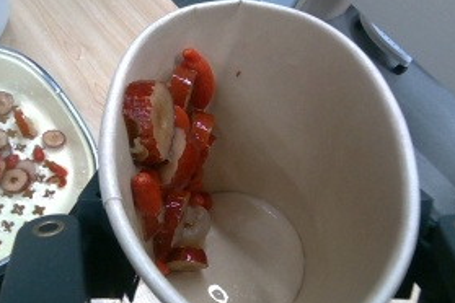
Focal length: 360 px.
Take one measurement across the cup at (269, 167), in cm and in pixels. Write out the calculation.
Actual size ~ 6.6 cm
Edges: (100, 167), (415, 167)
Size in pixels = 415 - 100 = 315 px
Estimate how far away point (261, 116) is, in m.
0.140
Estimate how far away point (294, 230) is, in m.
0.152
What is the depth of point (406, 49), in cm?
129.3
